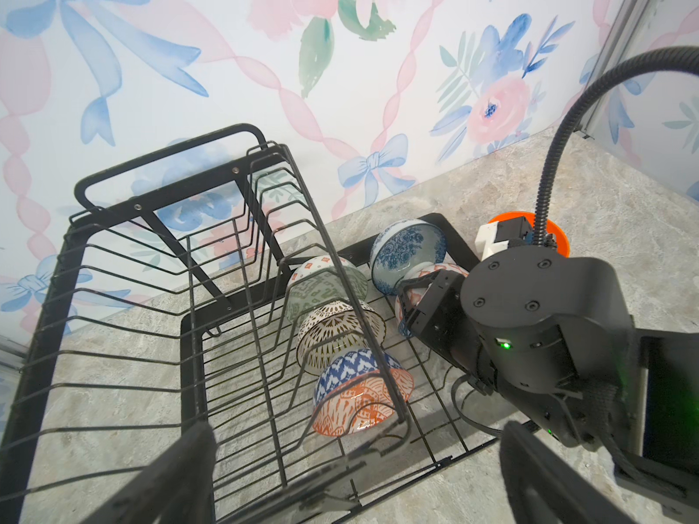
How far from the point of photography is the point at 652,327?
0.37 meters

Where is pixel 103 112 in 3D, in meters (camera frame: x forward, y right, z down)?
(0.359, -0.289, -0.165)

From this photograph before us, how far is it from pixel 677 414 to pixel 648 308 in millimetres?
353

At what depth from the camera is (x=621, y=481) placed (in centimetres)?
15.1

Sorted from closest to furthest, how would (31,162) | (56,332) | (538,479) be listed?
(538,479) → (56,332) → (31,162)

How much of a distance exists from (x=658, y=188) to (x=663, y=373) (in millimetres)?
545

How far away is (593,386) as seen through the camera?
14.1 cm

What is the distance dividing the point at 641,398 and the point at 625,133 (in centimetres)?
69.7

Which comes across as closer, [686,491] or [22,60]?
[686,491]

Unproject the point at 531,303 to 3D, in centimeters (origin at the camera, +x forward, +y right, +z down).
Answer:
(14.4, 9.1, 2.0)

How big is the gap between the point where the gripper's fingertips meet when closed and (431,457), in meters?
0.28

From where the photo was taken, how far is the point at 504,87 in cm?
55.1

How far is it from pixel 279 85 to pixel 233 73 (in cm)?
5.9

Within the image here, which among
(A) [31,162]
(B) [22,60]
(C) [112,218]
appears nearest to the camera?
(C) [112,218]

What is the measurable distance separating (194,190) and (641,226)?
0.65m

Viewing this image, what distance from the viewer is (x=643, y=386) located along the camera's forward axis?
159 mm

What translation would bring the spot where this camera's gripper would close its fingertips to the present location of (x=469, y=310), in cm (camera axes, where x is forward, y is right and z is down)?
(7.1, 6.7, -2.7)

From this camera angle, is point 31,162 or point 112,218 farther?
point 31,162

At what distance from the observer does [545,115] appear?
0.64 m

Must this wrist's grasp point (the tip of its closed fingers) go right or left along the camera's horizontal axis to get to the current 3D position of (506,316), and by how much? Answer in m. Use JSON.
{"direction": "right", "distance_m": 0.079}

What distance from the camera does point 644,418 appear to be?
151mm

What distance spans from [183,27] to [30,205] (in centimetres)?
29.0

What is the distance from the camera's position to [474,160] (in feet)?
2.11

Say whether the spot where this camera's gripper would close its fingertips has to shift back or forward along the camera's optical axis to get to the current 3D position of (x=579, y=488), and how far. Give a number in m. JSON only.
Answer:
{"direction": "back", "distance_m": 0.030}

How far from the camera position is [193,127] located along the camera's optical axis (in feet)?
1.33

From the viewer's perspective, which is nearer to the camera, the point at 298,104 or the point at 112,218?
the point at 112,218

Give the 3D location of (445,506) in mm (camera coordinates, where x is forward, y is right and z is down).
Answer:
(305, 104, 245)
